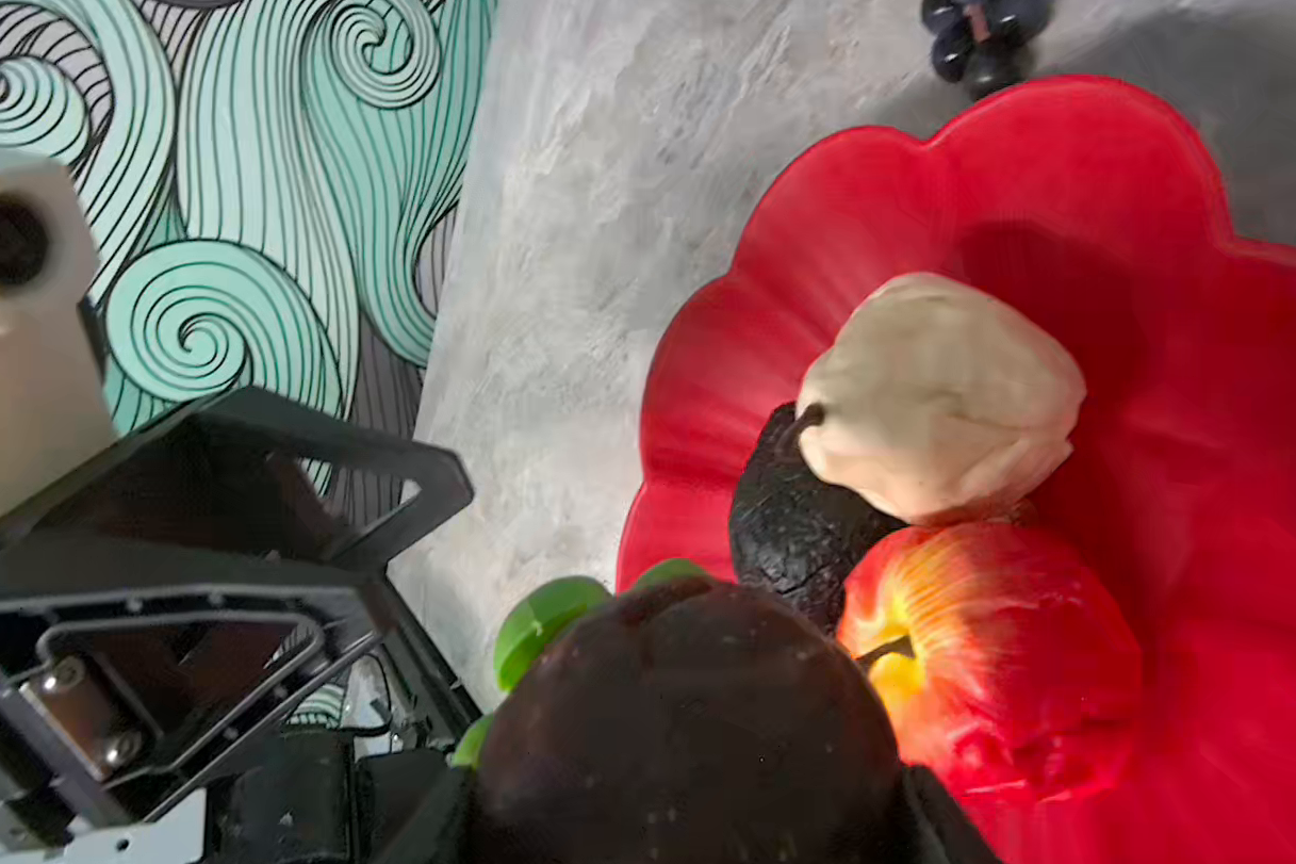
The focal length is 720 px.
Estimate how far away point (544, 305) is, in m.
0.507
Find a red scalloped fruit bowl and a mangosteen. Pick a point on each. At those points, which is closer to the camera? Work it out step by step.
Red scalloped fruit bowl: pixel (1283, 500), depth ≈ 15.8 cm
Mangosteen: pixel (687, 766), depth ≈ 7.7 cm
Depths: 7.7 < 15.8
Answer: mangosteen
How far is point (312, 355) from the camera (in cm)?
69.1
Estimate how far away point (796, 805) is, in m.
0.076
